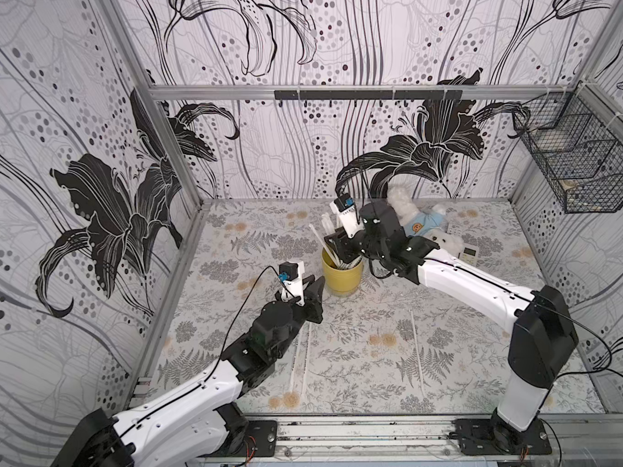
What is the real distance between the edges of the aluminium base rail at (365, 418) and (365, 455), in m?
0.072
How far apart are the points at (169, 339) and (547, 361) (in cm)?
88.8
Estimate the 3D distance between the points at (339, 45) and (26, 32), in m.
0.630
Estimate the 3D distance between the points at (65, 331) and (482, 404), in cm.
93.6
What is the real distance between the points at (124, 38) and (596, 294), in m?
1.366
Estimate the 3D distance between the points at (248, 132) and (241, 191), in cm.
25.6
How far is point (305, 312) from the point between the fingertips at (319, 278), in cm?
11.2
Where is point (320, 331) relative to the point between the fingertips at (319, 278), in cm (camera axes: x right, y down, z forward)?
-0.4, 16.6, 13.2
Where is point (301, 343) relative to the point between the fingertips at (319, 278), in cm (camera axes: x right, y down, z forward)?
-5.5, 19.0, 11.0
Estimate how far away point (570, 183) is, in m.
0.861
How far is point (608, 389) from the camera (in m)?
0.843
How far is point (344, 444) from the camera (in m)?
0.750
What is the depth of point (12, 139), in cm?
56.2
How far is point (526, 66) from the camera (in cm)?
90.5
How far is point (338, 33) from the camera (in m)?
0.843
